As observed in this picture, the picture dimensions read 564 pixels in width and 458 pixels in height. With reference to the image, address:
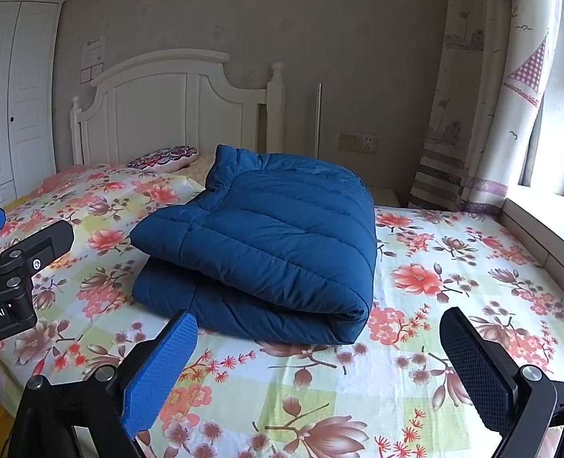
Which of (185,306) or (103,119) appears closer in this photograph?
(185,306)

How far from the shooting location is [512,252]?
1.357 feet

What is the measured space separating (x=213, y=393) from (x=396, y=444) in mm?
148

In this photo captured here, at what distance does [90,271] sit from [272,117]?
1050 mm

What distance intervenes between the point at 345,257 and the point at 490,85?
1.851 ft

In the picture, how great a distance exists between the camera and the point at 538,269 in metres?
0.348

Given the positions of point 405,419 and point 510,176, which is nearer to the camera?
point 405,419

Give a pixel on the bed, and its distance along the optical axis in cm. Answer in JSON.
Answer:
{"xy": [435, 296], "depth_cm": 31.8}

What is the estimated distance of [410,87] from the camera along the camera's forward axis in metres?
1.061

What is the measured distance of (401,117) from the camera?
1125mm

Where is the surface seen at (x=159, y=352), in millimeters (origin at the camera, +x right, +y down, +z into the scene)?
(-40, 39, 82)

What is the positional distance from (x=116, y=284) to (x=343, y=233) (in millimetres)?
300

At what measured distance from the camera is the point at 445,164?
2.820 feet

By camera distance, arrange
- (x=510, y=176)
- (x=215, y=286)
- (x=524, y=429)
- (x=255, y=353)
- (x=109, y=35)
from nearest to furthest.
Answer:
(x=524, y=429)
(x=255, y=353)
(x=215, y=286)
(x=510, y=176)
(x=109, y=35)

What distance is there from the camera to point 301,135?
1.269 metres

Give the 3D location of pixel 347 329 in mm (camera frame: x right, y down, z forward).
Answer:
(55, 86, 233)

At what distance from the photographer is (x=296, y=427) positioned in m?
0.178

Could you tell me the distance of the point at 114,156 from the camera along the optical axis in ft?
5.041
